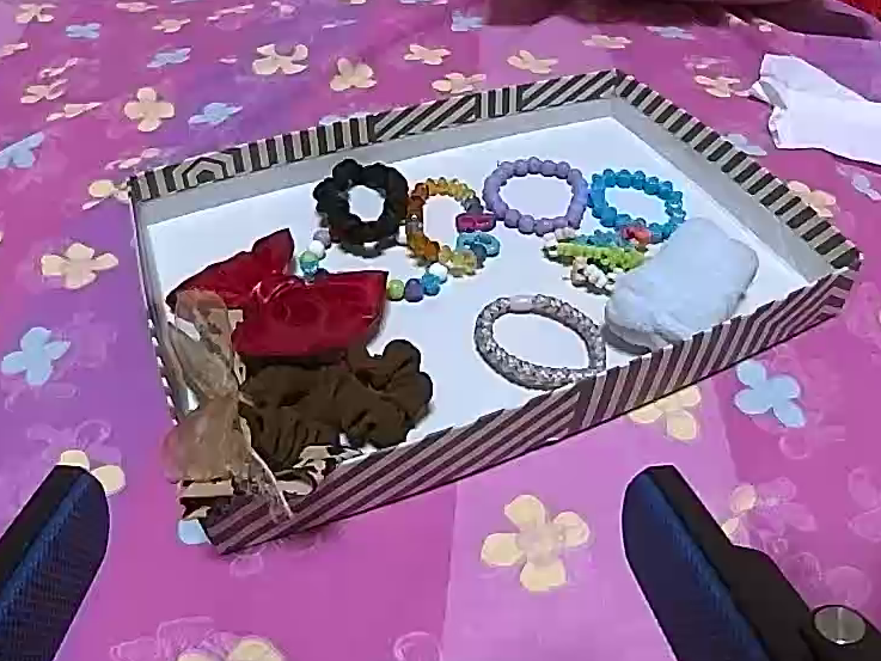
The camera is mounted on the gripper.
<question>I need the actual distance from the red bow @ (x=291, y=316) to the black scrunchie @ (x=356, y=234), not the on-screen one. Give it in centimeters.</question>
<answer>8.1 centimeters</answer>
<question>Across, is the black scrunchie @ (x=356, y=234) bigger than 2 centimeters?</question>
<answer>Yes</answer>
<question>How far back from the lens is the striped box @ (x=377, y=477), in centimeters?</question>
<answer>25.4 centimeters</answer>
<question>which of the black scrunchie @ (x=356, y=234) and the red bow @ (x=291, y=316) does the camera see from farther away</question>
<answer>The black scrunchie</answer>
